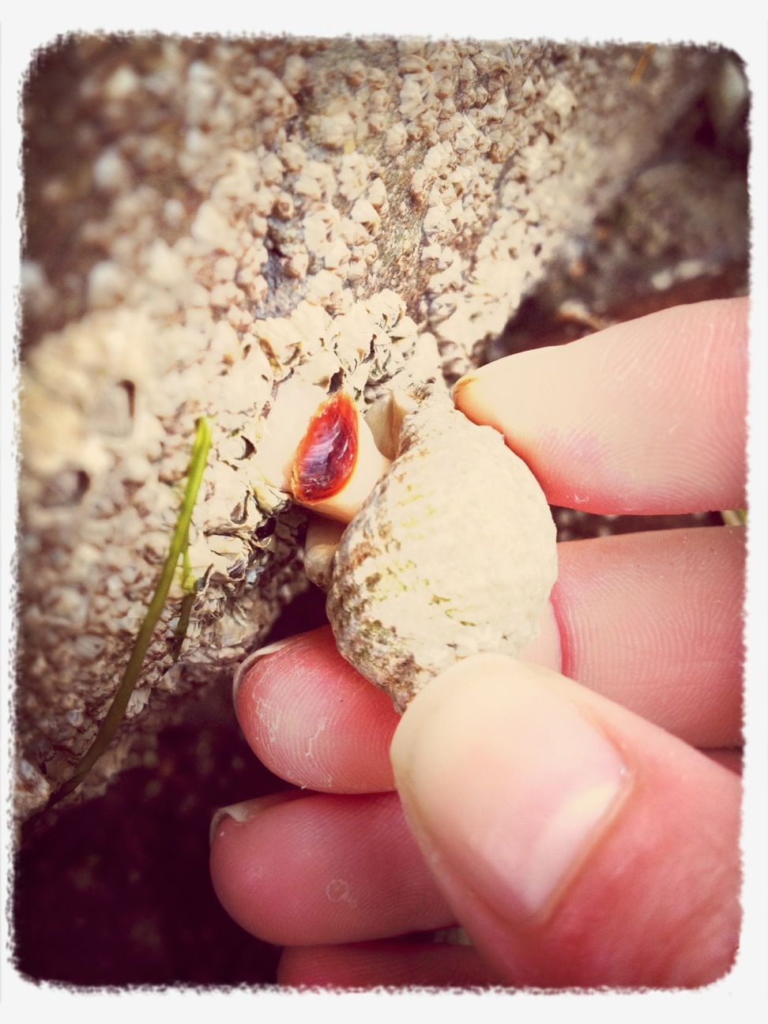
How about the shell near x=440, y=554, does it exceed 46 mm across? No.
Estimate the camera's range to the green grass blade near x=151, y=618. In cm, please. About 9.4 cm.
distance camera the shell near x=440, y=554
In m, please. About 0.091 m.
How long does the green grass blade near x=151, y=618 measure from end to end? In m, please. About 0.044 m.
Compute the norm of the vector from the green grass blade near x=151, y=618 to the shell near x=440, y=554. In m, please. About 0.032 m.
